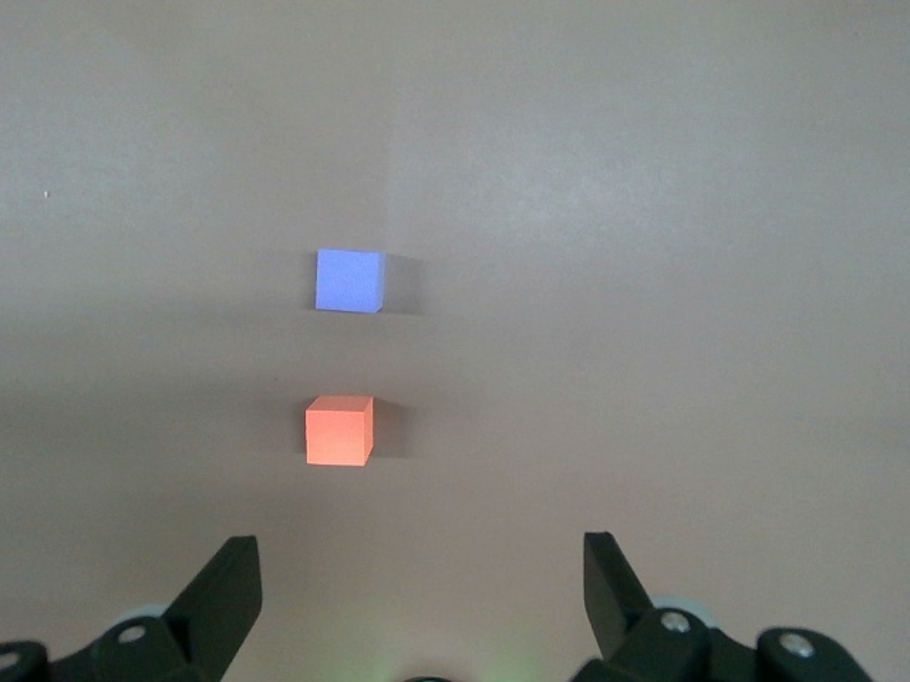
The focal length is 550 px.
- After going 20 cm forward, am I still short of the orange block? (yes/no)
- yes
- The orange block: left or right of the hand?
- left
